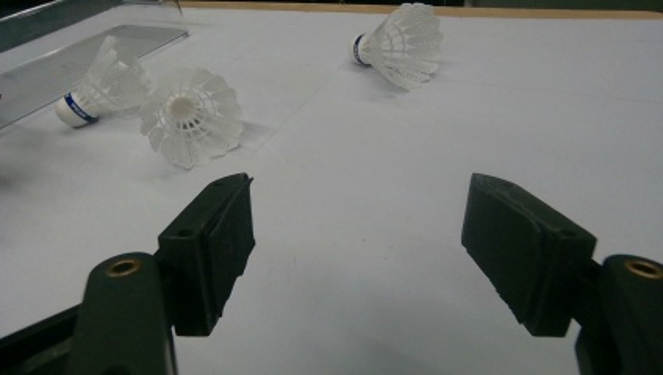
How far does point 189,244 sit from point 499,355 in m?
0.120

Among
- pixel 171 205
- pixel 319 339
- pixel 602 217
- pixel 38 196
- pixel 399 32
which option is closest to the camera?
pixel 319 339

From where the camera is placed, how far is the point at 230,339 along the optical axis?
0.141m

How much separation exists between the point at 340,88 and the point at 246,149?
10.1 cm

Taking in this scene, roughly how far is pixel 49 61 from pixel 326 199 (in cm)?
44.8

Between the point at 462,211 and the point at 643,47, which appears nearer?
the point at 462,211

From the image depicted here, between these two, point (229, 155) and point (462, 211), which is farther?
point (229, 155)

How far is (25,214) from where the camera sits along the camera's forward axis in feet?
0.701

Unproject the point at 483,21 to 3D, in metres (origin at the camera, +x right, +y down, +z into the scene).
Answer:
(0.165, -0.179, 0.363)

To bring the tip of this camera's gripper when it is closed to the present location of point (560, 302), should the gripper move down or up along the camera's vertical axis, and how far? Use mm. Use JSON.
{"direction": "down", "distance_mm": 18}

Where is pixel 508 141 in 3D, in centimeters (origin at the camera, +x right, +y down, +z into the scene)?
(11.3, -2.9, 21.5)

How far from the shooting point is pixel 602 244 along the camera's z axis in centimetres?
15.6

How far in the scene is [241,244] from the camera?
0.092 metres

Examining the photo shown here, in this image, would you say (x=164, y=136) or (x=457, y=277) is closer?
(x=457, y=277)

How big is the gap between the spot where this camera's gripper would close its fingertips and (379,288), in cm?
5.6

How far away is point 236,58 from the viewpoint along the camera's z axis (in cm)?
36.1

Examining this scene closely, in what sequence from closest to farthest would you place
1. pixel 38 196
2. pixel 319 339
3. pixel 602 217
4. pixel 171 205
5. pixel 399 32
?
pixel 319 339, pixel 602 217, pixel 171 205, pixel 38 196, pixel 399 32

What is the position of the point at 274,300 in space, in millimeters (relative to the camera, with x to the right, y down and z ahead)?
(-25, 51, 152)

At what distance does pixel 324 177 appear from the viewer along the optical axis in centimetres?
20.8

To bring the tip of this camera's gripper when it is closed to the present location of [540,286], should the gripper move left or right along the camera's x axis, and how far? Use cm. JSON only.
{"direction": "right", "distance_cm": 3.5}

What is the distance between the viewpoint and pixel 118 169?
238mm

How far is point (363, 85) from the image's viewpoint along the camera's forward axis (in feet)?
0.940

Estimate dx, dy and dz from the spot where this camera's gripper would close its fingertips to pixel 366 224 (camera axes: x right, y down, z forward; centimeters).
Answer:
(1.0, 1.3, 6.5)

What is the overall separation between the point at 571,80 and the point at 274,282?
0.875 feet

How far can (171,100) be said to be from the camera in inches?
8.45

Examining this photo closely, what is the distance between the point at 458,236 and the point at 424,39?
0.588 ft

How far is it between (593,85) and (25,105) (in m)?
0.505
